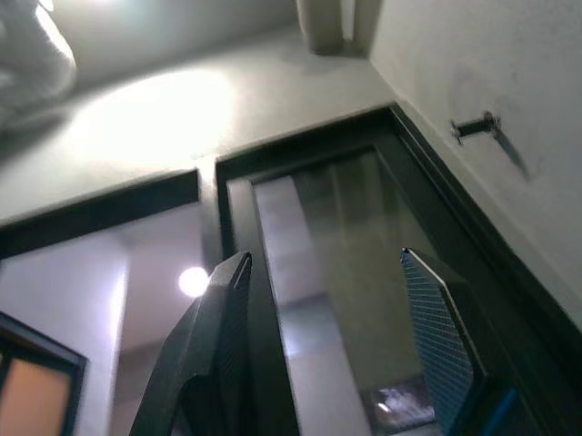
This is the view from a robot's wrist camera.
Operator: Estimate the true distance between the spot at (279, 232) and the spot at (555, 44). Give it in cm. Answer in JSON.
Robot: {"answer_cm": 65.2}
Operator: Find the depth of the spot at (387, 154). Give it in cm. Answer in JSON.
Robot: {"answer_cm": 97.1}
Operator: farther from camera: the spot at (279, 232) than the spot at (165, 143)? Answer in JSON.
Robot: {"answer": false}
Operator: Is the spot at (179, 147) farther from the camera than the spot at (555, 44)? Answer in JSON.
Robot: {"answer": true}
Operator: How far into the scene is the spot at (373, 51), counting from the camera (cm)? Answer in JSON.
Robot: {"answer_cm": 118.4}
